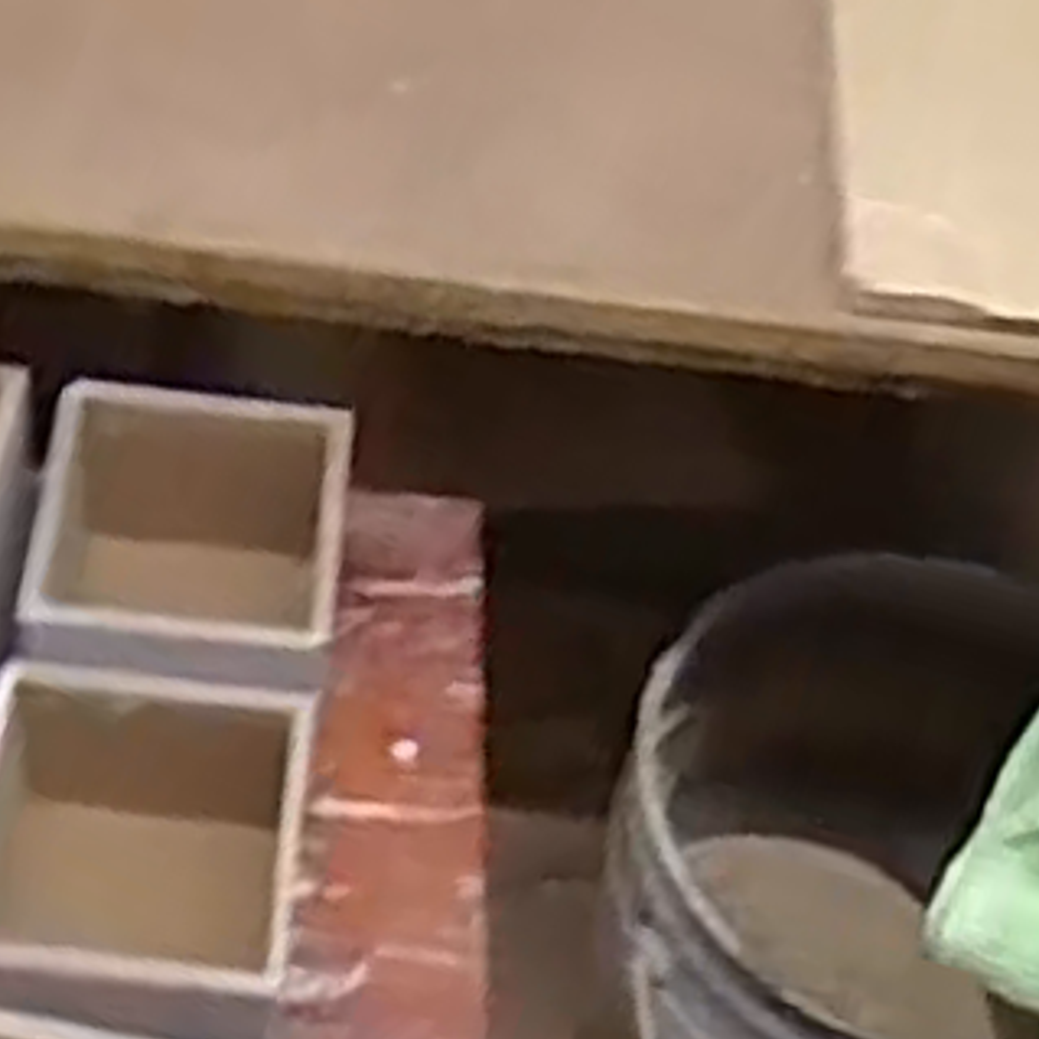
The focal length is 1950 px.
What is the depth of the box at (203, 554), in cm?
78.8
